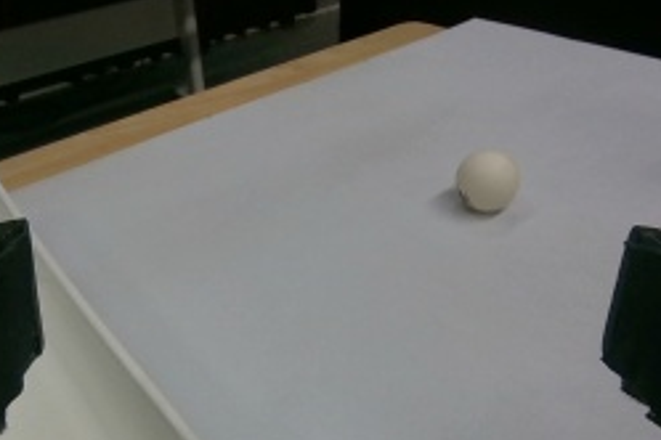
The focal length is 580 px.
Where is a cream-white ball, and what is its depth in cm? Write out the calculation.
Pixel: (489, 176)
Edges: (457, 182), (518, 182)
Apparent size = 518 - 457 = 61 px
Real size: about 3.7 cm
Depth = focal length * real size / apparent size = 580 * 3.7 / 61 = 35.2 cm
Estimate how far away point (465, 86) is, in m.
0.554
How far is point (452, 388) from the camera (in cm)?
26.7
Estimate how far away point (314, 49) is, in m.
2.491
